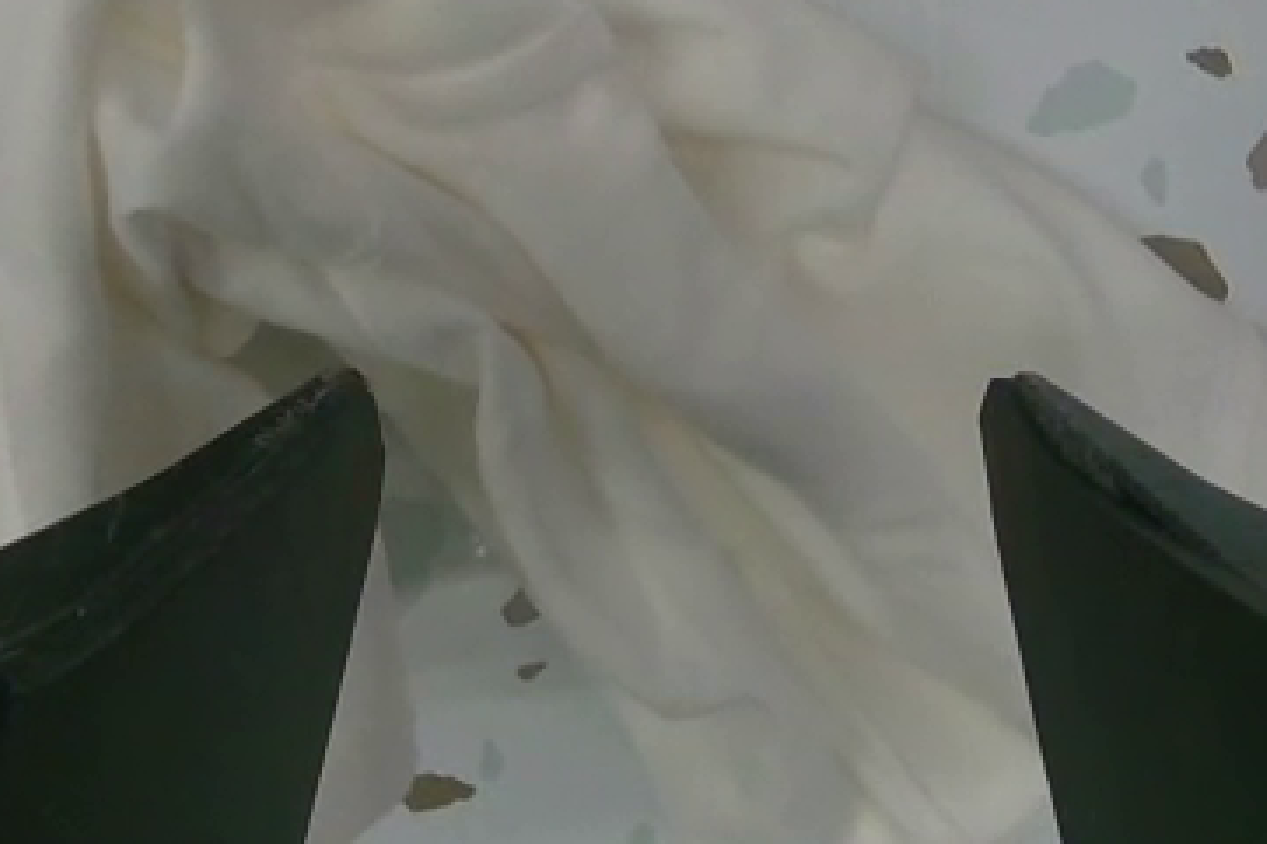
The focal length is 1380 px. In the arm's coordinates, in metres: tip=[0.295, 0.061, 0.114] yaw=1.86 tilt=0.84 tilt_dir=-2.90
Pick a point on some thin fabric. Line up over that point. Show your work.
Thin fabric: pixel (36, 89)
Going straight down, the gripper lands at: (658, 342)
Gap right in the picture ≈ -0.064 m
Gap up in the picture ≈ 0.033 m
Picture right, in the arm's axes = (cos(yaw), sin(yaw)) = (cos(1.86), sin(1.86)) = (-0.285, 0.958)
Picture up, in the arm's axes = (-sin(yaw), cos(yaw)) = (-0.958, -0.285)
Move = gap right * picture right + gap up * picture up = -0.064 * (-0.285, 0.958) + 0.033 * (-0.958, -0.285) = (-0.013, -0.071) m
Target = tip + move = (0.295, 0.061) + (-0.013, -0.071) = (0.282, -0.010) m
Distance to move = sqrt((-0.013)^2 + (-0.071)^2) = 0.072 m
Lined up before the move (within 0.02 m)? 0.072 >= 0.02, so no
